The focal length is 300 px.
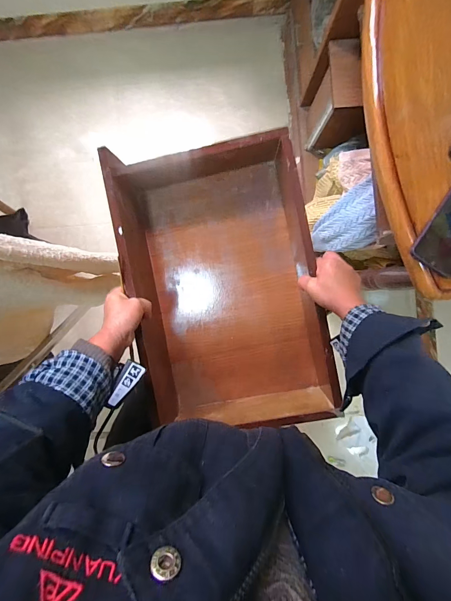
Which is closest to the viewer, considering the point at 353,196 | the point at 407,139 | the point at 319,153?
the point at 407,139

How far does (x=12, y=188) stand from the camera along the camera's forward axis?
3.888 feet

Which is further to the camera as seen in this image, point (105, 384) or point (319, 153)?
point (319, 153)

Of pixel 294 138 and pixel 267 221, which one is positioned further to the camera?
pixel 294 138

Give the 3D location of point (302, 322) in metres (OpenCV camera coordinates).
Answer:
(0.149, 0.039, 0.582)

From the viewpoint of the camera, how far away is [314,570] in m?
0.189

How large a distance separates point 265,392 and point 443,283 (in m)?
0.368

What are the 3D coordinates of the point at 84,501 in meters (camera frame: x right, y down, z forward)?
(-0.077, 0.109, 0.170)

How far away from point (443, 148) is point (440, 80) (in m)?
0.115

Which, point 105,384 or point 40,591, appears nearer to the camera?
point 40,591

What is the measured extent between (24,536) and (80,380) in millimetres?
235

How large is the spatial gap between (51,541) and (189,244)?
0.493 metres

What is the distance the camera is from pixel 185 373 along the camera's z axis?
60.9cm

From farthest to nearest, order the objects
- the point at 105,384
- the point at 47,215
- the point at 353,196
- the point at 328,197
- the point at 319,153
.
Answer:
1. the point at 47,215
2. the point at 319,153
3. the point at 328,197
4. the point at 353,196
5. the point at 105,384

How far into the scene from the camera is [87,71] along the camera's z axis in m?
1.105

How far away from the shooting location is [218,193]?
1.884ft

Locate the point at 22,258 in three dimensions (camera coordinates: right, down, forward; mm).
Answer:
(-266, -57, 382)

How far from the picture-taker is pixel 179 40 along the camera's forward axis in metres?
1.147

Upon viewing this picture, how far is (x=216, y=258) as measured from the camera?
1.910ft

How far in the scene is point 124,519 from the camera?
17.3cm

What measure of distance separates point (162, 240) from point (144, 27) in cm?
117.2

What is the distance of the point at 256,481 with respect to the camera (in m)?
0.202

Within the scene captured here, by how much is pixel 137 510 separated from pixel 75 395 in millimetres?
221
